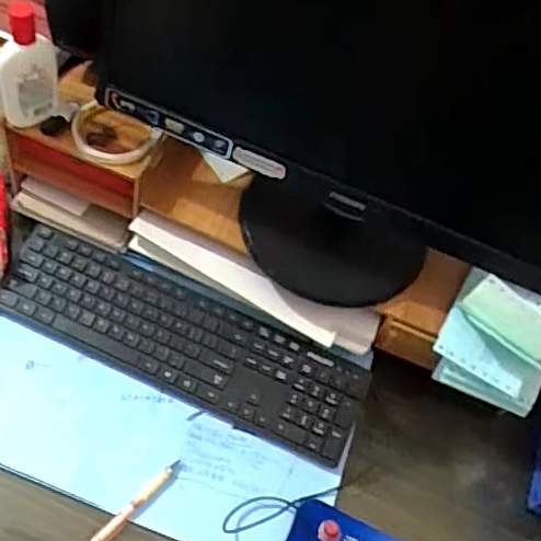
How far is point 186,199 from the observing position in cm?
72.8

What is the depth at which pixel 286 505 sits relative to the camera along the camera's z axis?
65.5 centimetres

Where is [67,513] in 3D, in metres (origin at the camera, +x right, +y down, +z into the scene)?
(-0.204, 0.245, 0.614)

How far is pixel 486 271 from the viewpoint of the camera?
658 mm

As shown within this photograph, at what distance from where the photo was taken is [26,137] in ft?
2.376

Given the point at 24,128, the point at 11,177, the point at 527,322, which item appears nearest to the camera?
the point at 527,322

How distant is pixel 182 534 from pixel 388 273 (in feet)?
1.130

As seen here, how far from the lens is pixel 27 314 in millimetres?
722

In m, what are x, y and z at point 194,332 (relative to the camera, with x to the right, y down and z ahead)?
(-0.087, 0.071, 0.733)

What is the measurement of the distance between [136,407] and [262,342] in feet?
0.532

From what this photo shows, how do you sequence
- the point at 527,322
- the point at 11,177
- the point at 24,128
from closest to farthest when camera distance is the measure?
the point at 527,322
the point at 24,128
the point at 11,177

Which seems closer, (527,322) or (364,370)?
(527,322)

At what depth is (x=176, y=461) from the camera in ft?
2.180

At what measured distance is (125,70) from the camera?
779 millimetres

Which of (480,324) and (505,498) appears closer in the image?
(480,324)

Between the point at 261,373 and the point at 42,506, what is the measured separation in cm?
27.5

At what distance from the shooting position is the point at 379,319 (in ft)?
2.359

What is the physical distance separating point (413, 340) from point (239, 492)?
251 millimetres

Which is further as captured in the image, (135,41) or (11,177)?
(11,177)

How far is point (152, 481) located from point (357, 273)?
30.8 centimetres

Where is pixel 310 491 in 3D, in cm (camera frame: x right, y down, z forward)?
(4.2, 23.3, 67.1)

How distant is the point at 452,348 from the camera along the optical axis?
2.217ft

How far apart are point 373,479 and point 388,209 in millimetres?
296
